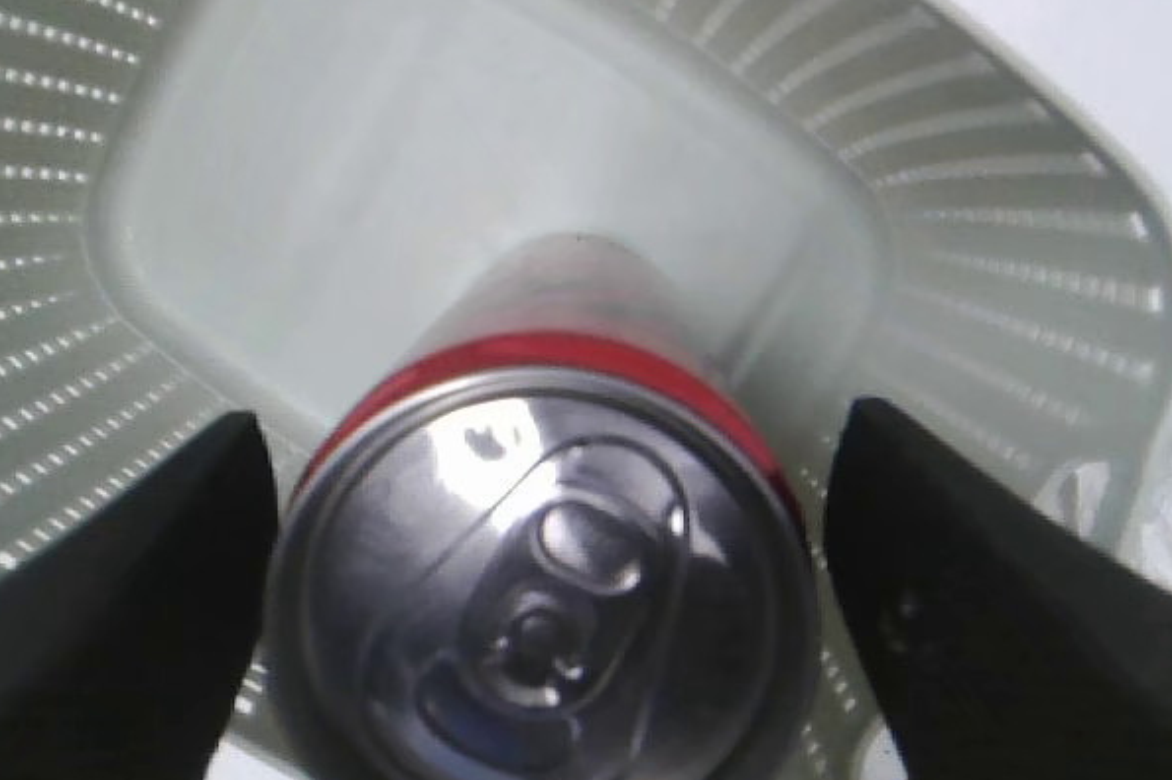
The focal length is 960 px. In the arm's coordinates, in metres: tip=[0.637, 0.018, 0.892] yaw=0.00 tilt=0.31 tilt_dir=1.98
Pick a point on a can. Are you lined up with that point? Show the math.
Can: at (542, 585)
Spot straight below the gripper: (556, 488)
Error right in the picture: about 0.002 m
Error up in the picture: about 0.003 m
Picture right, in the arm's axes = (cos(yaw), sin(yaw)) = (cos(0.00), sin(0.00)) = (1.000, 0.000)
Picture up, in the arm's axes = (-sin(yaw), cos(yaw)) = (0.000, 1.000)
Move = error right * picture right + error up * picture up = 0.002 * (1.000, 0.000) + 0.003 * (0.000, 1.000) = (0.002, 0.003) m
Target = tip + move = (0.637, 0.018) + (0.002, 0.003) = (0.639, 0.021) m
Length of the move = sqrt(0.002^2 + 0.003^2) = 0.004 m
Lined up (within 0.02 m)? 0.004 < 0.02, so yes
